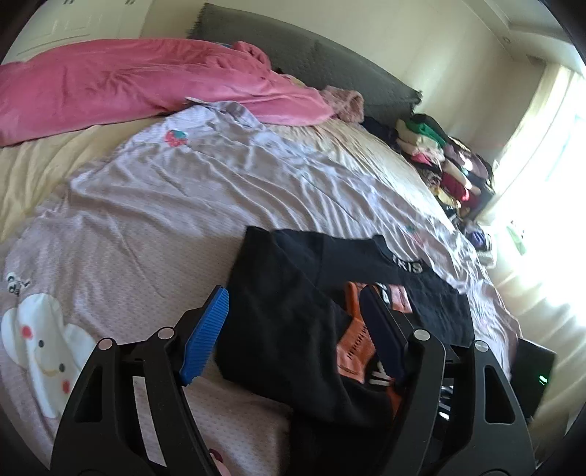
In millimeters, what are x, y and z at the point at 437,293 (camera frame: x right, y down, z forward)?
(278, 116, 356)

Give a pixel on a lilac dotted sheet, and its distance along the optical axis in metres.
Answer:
[204,204], 0.268 metres

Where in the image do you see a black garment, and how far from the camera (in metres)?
(289, 278), 0.223 metres

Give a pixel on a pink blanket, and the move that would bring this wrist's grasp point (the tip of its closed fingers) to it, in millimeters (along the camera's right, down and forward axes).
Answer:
(128, 84), offset (-423, -420, 236)

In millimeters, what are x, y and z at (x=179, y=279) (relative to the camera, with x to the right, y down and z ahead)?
(-111, 45, 198)

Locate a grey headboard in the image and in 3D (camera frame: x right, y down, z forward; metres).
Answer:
(304, 55), at (0.095, -1.474, 1.442)

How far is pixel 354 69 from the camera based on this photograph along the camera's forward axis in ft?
4.94

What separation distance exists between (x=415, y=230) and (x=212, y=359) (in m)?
0.54

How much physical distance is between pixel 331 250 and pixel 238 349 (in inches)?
7.39

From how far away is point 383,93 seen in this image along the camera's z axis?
159.5 centimetres

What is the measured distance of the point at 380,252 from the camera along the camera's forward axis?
35.1cm

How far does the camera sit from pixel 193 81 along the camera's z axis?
0.48m

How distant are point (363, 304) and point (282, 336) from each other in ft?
0.31

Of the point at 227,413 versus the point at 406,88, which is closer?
the point at 227,413

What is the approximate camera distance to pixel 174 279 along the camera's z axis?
7.70 inches

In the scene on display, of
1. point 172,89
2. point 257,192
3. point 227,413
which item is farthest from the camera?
point 172,89

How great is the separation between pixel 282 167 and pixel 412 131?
171.3 cm

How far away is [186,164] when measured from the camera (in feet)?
1.07

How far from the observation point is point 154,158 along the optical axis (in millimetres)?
306

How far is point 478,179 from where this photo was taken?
4.831 ft

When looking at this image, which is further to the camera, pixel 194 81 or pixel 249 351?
pixel 194 81
